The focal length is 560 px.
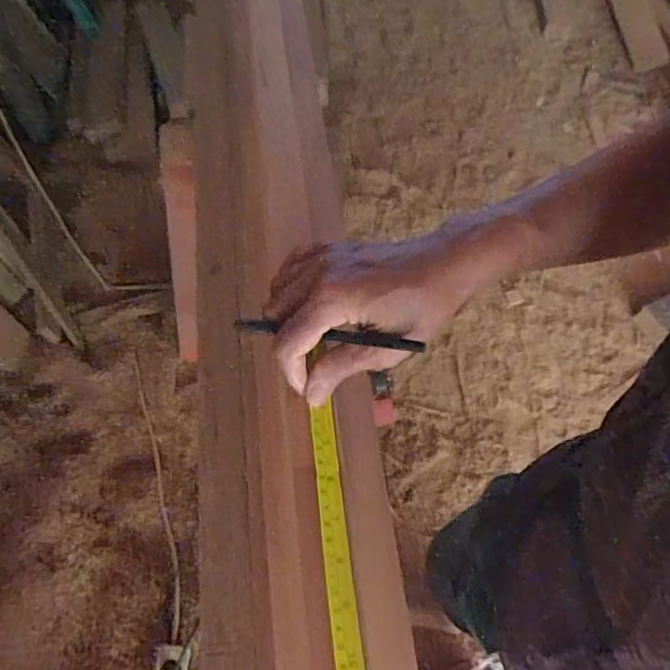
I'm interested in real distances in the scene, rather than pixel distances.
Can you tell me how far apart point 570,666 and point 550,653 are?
0.049 ft

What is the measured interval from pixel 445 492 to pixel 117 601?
689 millimetres

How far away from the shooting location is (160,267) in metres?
1.41

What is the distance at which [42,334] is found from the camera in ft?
3.83

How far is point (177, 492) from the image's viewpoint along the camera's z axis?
110.9 centimetres

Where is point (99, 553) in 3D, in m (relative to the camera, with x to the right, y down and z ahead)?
(-0.424, 0.394, 1.003)

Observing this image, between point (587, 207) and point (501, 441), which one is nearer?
point (587, 207)

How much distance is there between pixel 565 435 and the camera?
1317mm

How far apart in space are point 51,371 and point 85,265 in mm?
301

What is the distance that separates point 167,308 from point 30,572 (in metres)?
0.59

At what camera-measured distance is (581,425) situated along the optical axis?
1.34 m

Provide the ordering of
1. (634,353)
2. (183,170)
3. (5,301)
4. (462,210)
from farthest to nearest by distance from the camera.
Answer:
(462,210)
(634,353)
(5,301)
(183,170)

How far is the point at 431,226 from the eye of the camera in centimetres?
160.2

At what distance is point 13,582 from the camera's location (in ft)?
3.05

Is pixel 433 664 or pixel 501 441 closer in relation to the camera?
pixel 433 664

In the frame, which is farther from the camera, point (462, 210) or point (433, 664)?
point (462, 210)

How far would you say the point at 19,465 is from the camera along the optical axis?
104.8 cm

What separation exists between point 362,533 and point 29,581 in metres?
0.63

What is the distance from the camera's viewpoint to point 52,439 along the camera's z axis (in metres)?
1.10

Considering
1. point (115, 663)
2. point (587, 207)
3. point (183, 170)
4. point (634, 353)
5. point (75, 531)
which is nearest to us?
point (587, 207)

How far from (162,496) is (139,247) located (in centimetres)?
62.1

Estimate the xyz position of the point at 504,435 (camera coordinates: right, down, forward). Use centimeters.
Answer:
(40.2, 23.8, 131.7)

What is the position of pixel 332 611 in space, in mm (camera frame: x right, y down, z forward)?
(-1, 165, 332)
